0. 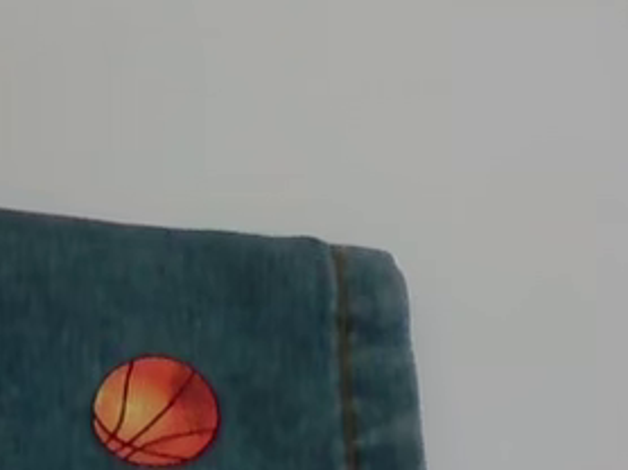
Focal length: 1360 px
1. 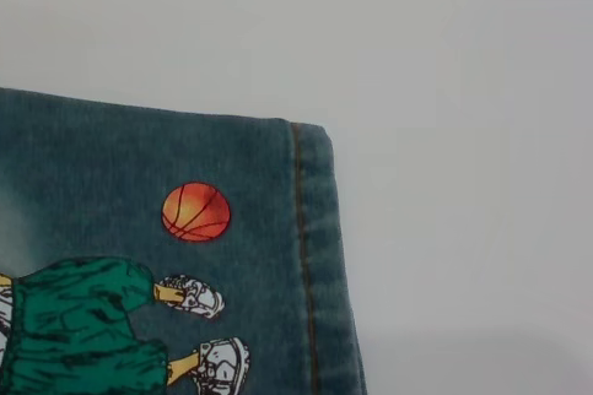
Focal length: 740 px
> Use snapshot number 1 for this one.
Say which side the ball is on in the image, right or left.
left
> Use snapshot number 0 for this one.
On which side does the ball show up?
left
